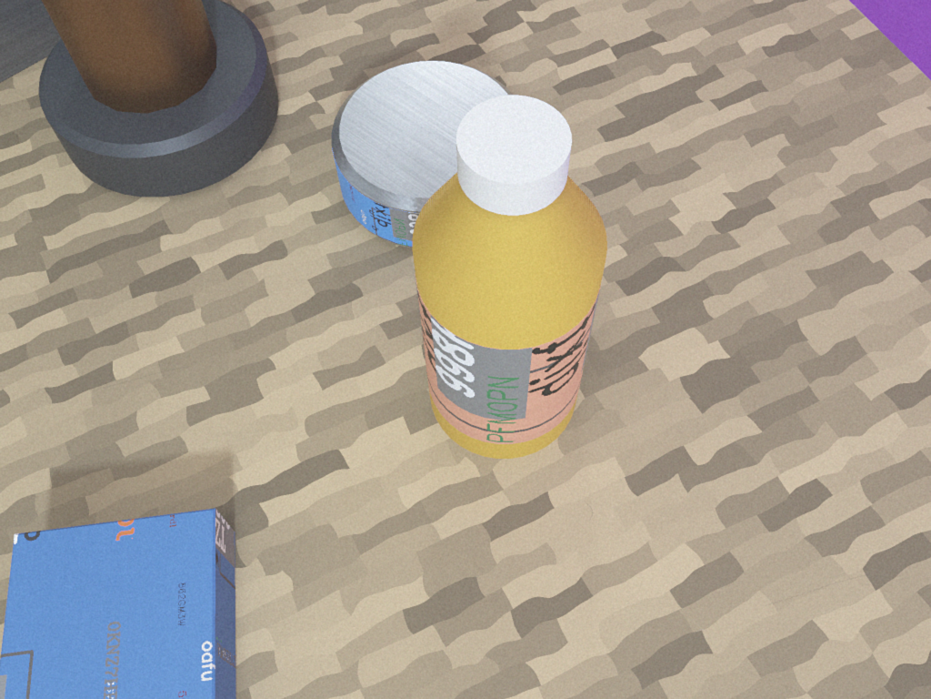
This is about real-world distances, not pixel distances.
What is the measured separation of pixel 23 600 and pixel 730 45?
1.305 ft

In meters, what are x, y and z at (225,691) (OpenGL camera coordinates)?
(-0.079, -0.113, -0.299)

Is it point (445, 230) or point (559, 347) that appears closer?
point (445, 230)

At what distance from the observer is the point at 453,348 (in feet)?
0.936

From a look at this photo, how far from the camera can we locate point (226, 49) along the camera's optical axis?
0.412m

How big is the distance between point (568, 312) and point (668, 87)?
224mm

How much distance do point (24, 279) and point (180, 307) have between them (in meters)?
0.072

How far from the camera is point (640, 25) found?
0.464 metres

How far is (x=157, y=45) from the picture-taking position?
14.51 inches

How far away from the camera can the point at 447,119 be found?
39.0cm

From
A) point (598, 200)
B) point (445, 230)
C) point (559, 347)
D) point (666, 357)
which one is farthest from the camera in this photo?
point (598, 200)

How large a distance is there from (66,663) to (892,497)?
0.297 meters

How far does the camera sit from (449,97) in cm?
39.6

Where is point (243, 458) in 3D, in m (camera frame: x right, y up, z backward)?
(-0.087, -0.042, -0.354)

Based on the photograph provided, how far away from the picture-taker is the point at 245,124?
15.92 inches

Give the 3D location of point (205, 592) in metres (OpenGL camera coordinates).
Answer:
(-0.086, -0.081, -0.300)

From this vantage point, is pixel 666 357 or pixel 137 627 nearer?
pixel 137 627

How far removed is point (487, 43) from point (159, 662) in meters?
0.326

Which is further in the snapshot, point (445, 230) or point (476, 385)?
point (476, 385)

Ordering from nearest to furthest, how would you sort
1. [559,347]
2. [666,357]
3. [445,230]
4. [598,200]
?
[445,230], [559,347], [666,357], [598,200]

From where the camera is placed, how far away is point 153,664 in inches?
11.40

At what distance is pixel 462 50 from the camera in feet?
1.502

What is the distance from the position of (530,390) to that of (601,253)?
0.183 ft
